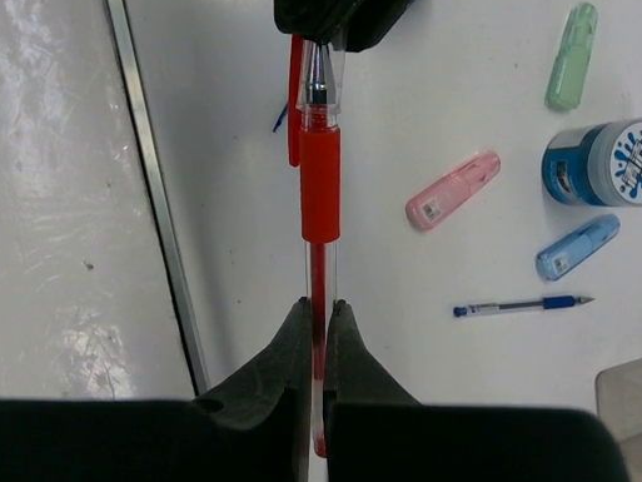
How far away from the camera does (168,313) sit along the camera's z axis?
1.112ft

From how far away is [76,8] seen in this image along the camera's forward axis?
30.9cm

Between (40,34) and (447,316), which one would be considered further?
(447,316)

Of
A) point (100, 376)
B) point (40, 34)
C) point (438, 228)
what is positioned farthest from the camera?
point (438, 228)

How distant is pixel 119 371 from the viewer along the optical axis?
33.5cm

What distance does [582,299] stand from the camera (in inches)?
16.41

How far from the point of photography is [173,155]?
1.089 feet

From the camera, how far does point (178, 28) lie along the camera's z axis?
0.324 meters

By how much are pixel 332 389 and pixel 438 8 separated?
14.00 inches

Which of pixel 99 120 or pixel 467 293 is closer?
pixel 99 120

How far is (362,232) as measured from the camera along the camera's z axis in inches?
14.49

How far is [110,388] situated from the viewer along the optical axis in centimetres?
33.5

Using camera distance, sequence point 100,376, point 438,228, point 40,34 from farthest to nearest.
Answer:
point 438,228 → point 100,376 → point 40,34

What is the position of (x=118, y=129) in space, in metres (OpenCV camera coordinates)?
(-0.130, -0.071, 0.322)

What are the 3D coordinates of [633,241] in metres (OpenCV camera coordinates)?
(0.283, 0.000, 0.429)

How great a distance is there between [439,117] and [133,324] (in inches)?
10.53

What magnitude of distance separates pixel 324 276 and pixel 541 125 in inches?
13.09

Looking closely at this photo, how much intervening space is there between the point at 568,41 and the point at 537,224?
148mm

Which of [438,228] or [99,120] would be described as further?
[438,228]

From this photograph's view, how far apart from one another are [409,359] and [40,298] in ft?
0.874

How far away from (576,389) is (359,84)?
33.0 cm

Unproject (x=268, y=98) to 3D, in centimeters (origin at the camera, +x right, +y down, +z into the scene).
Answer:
(-3.6, -9.8, 34.2)

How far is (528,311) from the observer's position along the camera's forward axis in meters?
0.409
